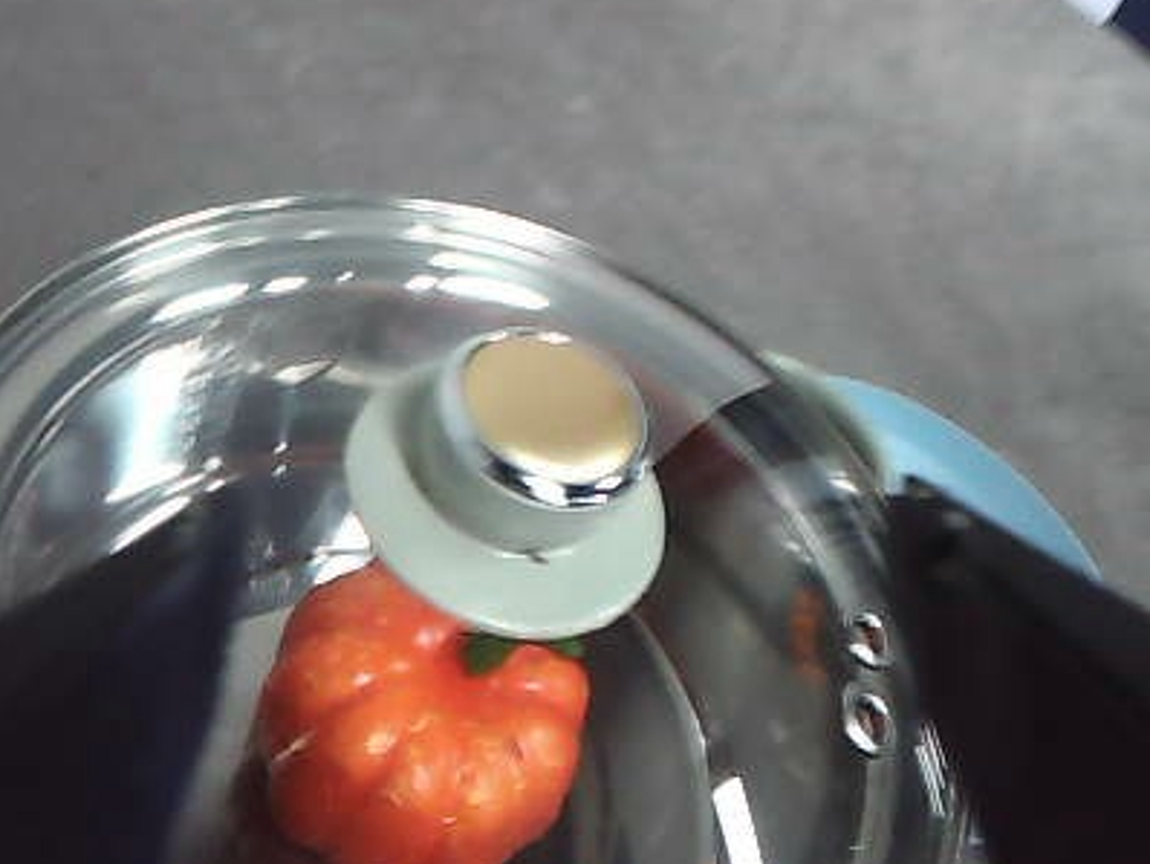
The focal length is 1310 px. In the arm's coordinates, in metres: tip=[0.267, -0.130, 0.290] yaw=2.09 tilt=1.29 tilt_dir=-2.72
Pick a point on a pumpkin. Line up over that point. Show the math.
Pumpkin: at (423, 732)
Where the gripper would land: below the image
Error right in the image: about 0.019 m
Error up in the image: about 0.084 m
Image right, in the arm's axes = (cos(yaw), sin(yaw)) = (cos(2.09), sin(2.09)) = (-0.496, 0.868)
Image up, in the arm's axes = (-sin(yaw), cos(yaw)) = (-0.868, -0.496)
Move = error right * image right + error up * image up = 0.019 * (-0.496, 0.868) + 0.084 * (-0.868, -0.496) = (-0.082, -0.025) m
Target = tip + move = (0.267, -0.130) + (-0.082, -0.025) = (0.185, -0.155) m
Length of the move = sqrt((-0.082)^2 + (-0.025)^2) = 0.086 m
Lined up to begin with (within 0.02 m)? 0.086 >= 0.02, so no
